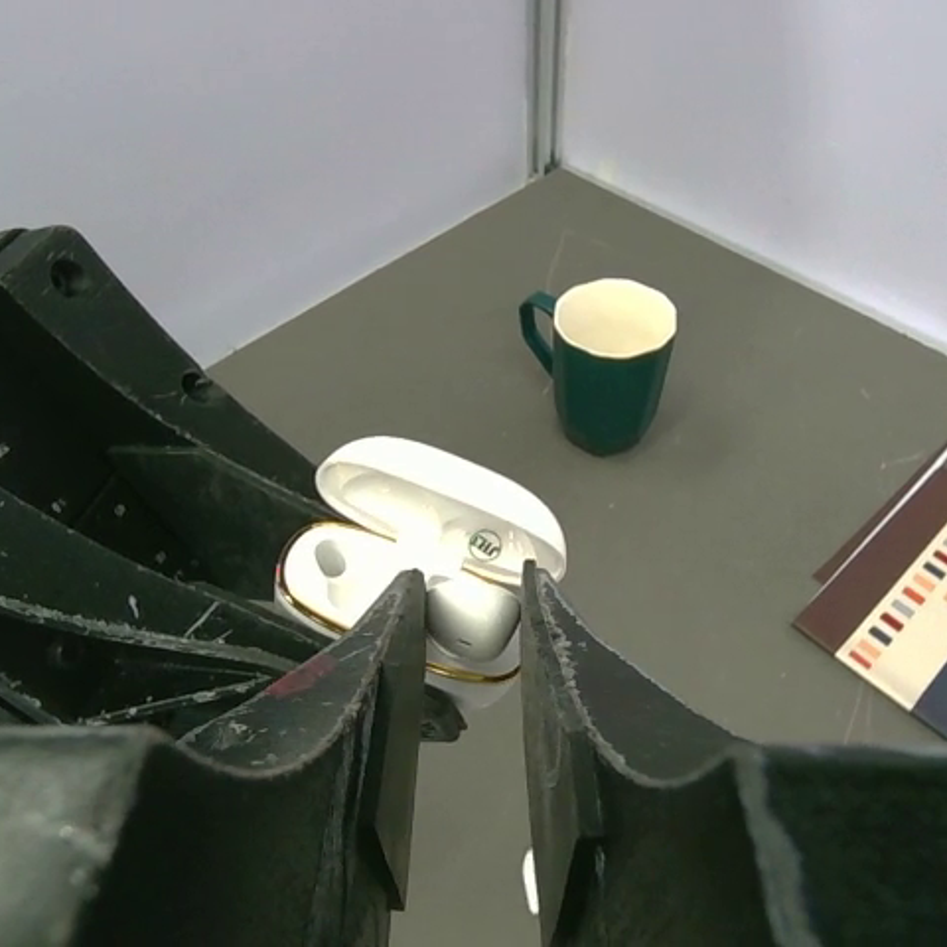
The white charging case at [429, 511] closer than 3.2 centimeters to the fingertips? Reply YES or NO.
YES

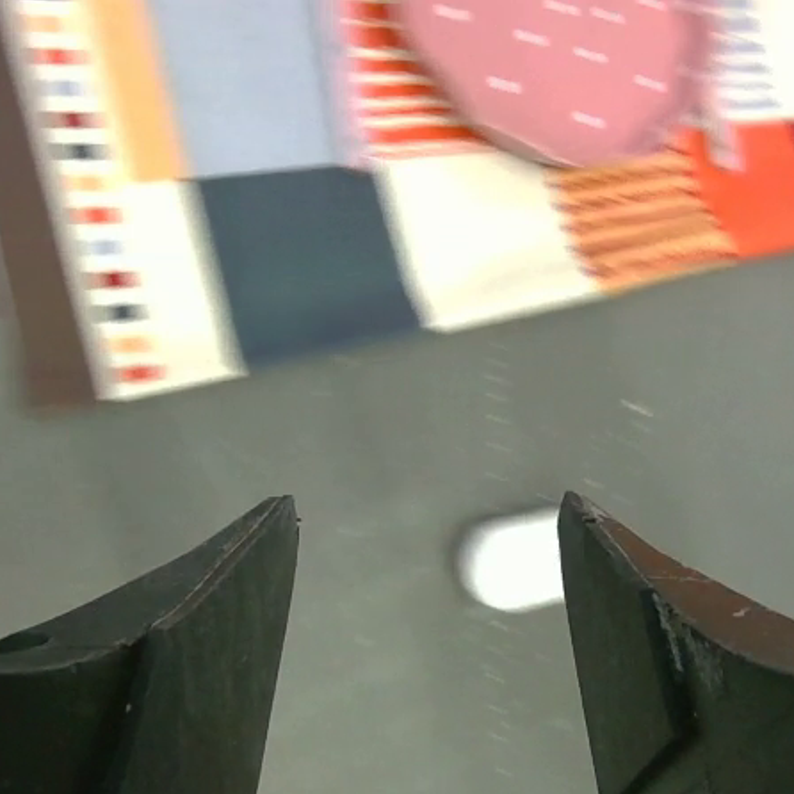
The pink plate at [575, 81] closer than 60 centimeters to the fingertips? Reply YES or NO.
YES

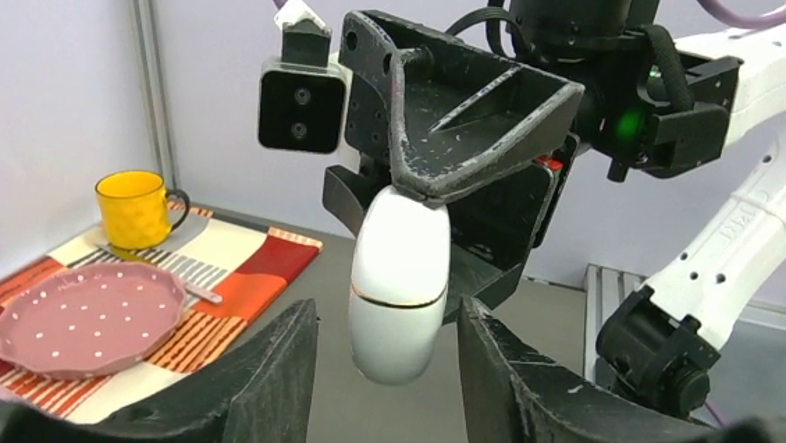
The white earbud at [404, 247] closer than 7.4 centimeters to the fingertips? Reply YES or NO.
YES

